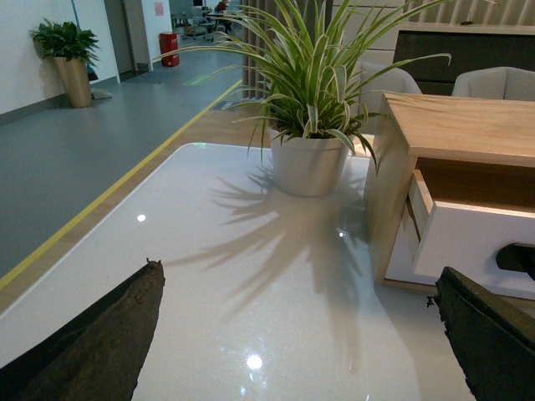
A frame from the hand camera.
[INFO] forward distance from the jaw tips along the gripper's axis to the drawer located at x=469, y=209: 16.0 cm.
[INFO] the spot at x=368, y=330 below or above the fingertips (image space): Below.
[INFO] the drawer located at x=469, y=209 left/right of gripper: Right.
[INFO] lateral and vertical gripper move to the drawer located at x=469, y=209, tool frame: 16.0 cm right and 7.2 cm down.
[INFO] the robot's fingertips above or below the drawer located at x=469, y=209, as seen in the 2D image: Below.
